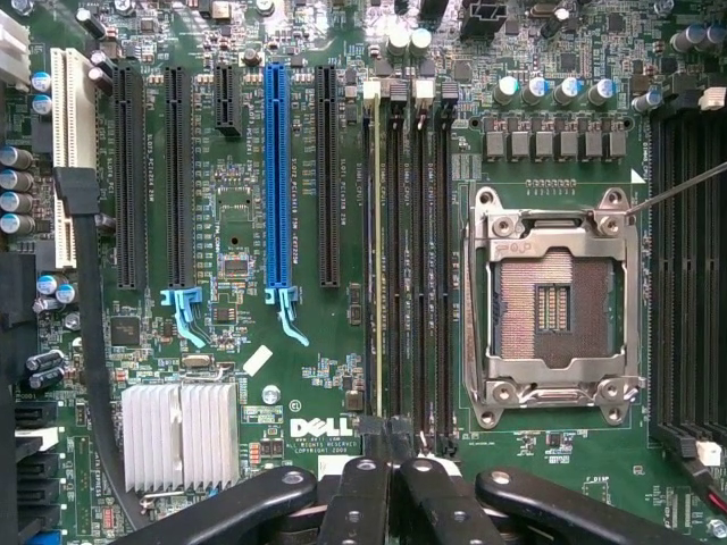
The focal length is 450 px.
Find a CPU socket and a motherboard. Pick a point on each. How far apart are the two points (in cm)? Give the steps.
CPU socket: at (551, 307), depth ≈ 19.0 cm
Motherboard: at (365, 221), depth ≈ 18.8 cm
Difference in the image plane ≈ 8.7 cm
Depth difference = 19.0 − 18.8 = 0.2 cm
Straight-line distance = √(difference in the image plane² + depth difference²) = √(8.7² + 0.2²) = 8.7 cm
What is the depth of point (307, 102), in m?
0.19
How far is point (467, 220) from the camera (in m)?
0.19
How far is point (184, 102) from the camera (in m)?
0.18
